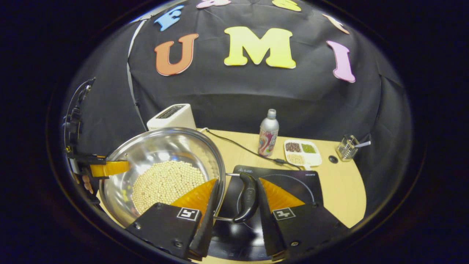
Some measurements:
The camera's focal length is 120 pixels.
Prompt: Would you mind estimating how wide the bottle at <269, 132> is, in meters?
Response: 0.065 meters

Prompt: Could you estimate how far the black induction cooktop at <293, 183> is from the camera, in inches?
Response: 11.1 inches

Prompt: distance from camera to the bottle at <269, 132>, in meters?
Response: 0.377 meters

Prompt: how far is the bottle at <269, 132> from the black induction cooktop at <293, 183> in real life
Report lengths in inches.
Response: 7.9 inches

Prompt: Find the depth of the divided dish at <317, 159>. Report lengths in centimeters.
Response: 38.2 centimeters

